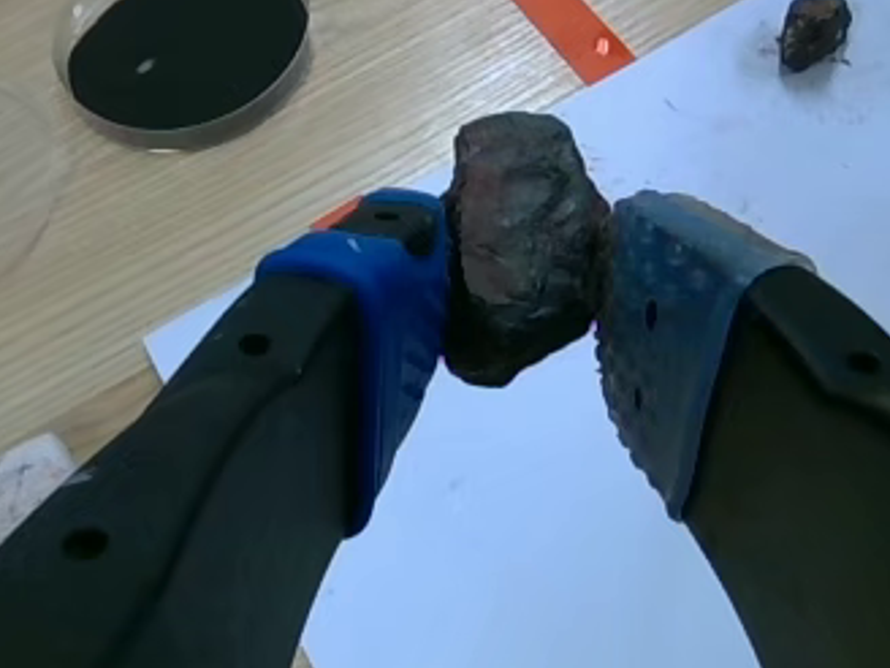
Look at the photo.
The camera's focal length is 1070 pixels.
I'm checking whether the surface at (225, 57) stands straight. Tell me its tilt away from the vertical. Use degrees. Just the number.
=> 87
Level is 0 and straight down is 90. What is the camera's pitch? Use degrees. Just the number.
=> 67
